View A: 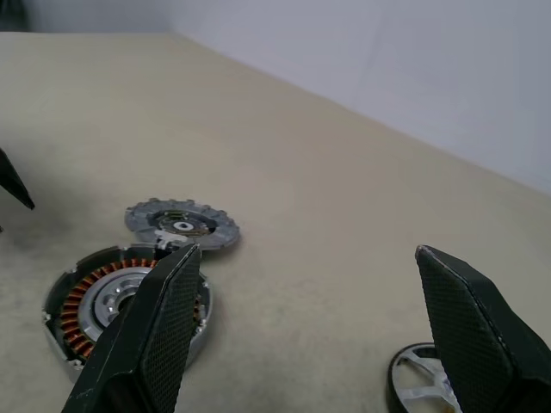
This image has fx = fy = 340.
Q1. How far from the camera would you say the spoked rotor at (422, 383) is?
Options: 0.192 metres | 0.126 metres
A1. 0.192 metres

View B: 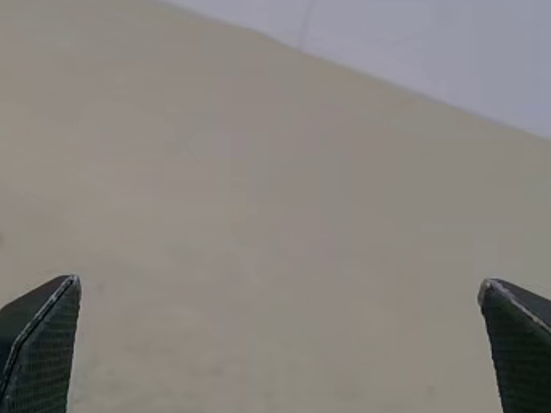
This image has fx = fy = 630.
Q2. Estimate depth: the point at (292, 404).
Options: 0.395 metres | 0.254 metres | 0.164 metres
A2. 0.254 metres

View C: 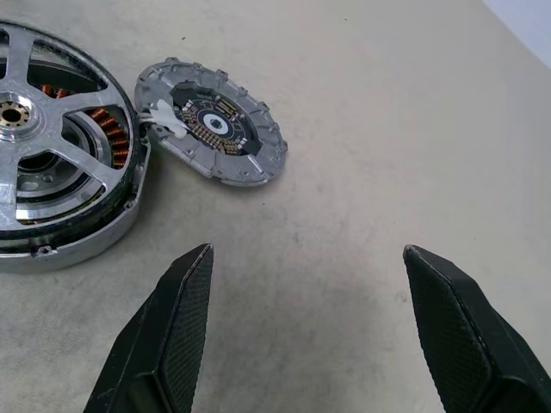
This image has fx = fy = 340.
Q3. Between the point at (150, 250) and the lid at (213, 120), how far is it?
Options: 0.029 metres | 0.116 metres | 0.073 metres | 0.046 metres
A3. 0.073 metres

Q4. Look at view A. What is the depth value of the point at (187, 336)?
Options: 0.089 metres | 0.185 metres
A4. 0.089 metres

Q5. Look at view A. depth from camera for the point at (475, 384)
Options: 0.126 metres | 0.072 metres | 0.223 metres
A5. 0.072 metres

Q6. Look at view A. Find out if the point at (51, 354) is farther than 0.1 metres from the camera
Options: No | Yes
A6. Yes

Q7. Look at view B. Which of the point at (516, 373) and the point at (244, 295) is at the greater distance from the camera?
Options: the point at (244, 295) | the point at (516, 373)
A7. the point at (244, 295)

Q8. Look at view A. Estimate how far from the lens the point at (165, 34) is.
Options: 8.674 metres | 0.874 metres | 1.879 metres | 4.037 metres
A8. 0.874 metres

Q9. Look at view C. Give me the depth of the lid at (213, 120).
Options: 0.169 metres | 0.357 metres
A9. 0.169 metres

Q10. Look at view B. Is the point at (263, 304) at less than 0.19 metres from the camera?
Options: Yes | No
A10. No

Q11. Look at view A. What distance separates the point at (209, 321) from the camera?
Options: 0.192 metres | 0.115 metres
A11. 0.192 metres

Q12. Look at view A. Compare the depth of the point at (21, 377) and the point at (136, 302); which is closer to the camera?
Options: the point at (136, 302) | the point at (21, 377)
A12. the point at (136, 302)

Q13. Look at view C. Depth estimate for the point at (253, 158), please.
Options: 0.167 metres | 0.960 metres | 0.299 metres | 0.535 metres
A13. 0.167 metres

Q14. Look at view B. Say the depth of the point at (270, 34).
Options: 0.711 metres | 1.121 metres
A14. 0.711 metres

